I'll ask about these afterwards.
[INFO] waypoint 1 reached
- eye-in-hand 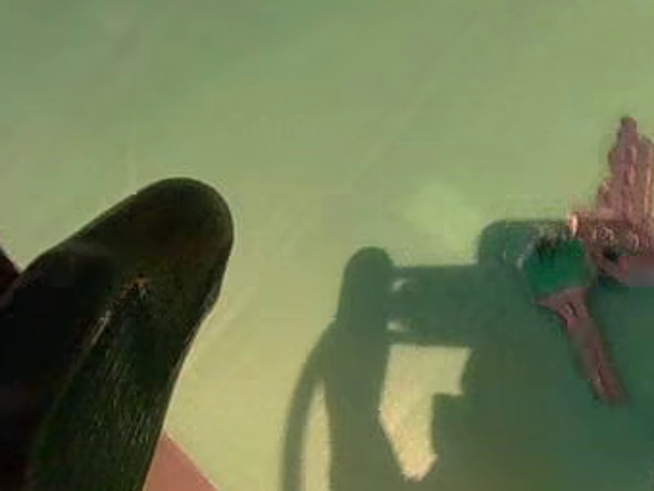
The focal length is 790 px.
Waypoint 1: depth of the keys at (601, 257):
19.7 centimetres
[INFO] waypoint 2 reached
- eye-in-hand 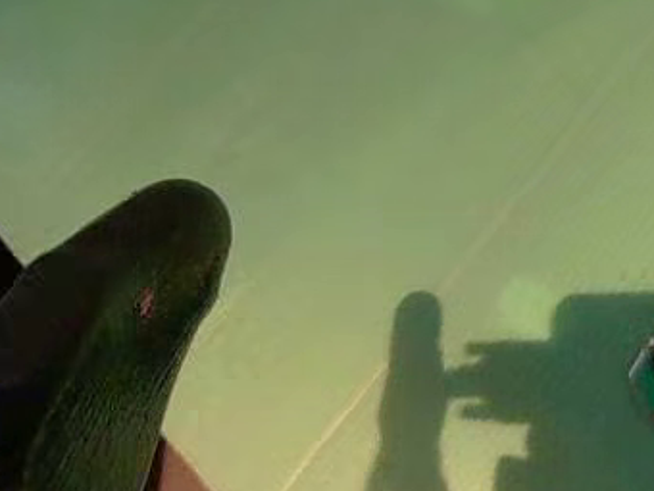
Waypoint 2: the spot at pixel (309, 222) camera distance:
26.5 centimetres
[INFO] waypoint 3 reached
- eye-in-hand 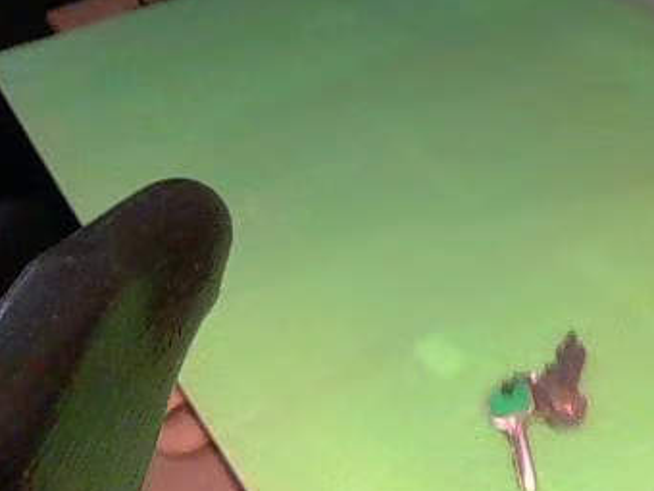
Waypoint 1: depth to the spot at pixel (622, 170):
20.4 centimetres
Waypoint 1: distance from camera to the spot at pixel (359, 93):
24.3 centimetres
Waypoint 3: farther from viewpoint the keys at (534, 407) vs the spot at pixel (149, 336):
the keys at (534, 407)
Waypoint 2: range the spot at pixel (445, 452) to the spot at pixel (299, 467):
4.3 centimetres
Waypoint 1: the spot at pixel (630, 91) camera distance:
21.3 centimetres
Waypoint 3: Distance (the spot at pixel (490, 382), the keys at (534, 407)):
2.3 centimetres
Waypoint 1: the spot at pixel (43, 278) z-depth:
7.7 centimetres
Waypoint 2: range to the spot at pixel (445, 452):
21.5 centimetres
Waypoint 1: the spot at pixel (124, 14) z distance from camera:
29.0 centimetres
